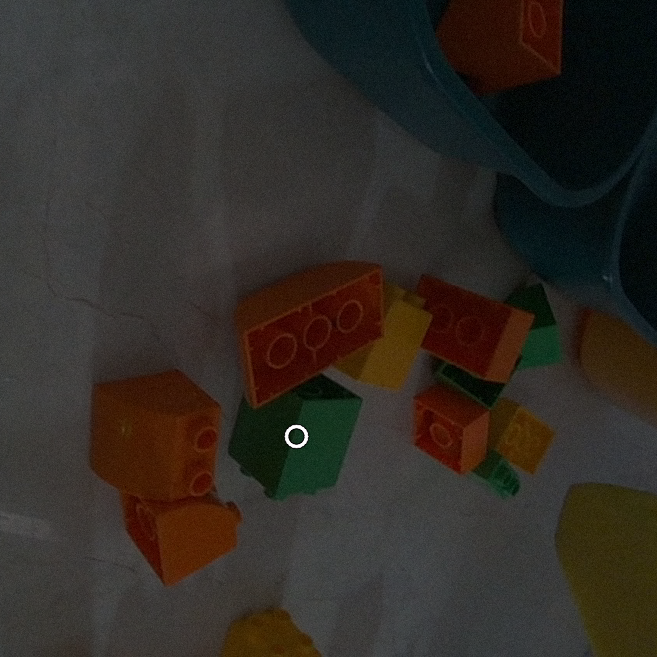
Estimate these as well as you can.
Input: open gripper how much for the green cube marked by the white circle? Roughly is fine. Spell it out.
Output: forty-four millimetres
